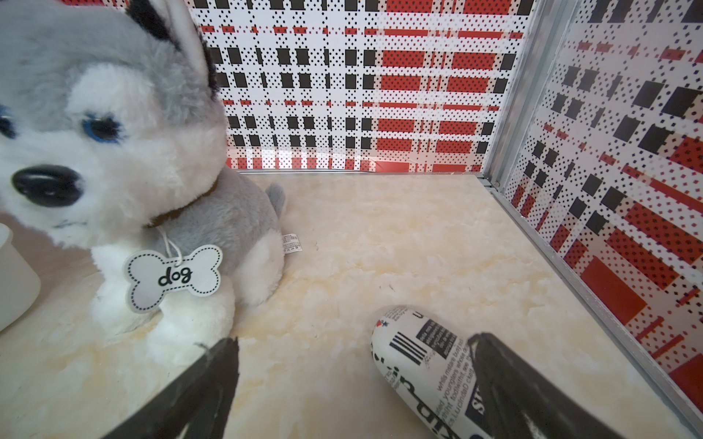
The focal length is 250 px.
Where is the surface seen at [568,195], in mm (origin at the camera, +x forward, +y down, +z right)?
(360, -28, 313)

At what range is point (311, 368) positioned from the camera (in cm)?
20.1

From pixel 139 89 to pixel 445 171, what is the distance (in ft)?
1.597

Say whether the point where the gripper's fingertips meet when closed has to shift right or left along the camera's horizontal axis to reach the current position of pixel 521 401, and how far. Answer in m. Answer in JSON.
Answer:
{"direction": "right", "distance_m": 0.048}

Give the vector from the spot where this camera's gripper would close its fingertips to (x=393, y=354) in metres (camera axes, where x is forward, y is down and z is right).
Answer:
(0.081, 0.042, 0.027)

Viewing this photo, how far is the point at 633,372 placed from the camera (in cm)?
20.4

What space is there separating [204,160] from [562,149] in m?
0.463

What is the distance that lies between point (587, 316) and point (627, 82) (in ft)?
0.834

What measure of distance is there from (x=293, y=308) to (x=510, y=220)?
31.9 centimetres

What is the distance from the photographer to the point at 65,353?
0.682ft

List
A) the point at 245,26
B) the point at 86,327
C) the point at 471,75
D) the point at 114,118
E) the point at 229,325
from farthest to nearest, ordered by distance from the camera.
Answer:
1. the point at 471,75
2. the point at 245,26
3. the point at 86,327
4. the point at 229,325
5. the point at 114,118

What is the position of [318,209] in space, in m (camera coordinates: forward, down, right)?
(0.373, -0.010, -0.054)

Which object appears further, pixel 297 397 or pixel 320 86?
pixel 320 86

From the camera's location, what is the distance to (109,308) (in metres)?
0.212

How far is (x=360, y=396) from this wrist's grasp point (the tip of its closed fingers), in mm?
121

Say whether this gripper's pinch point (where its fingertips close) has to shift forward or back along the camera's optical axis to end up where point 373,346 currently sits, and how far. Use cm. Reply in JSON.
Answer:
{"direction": "forward", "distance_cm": 9.5}

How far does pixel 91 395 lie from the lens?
0.185 meters

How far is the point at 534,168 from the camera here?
0.425 meters

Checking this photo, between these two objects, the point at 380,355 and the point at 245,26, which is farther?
the point at 245,26

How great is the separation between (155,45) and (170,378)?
0.712ft

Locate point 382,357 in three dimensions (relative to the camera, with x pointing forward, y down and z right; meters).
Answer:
(0.180, 0.097, 0.020)

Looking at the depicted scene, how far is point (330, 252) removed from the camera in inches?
11.87

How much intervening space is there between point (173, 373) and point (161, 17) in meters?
0.230

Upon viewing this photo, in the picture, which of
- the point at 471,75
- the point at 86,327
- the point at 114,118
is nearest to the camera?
the point at 114,118

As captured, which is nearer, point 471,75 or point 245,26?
point 245,26

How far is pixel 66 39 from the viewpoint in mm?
105

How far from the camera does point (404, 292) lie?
0.851 feet
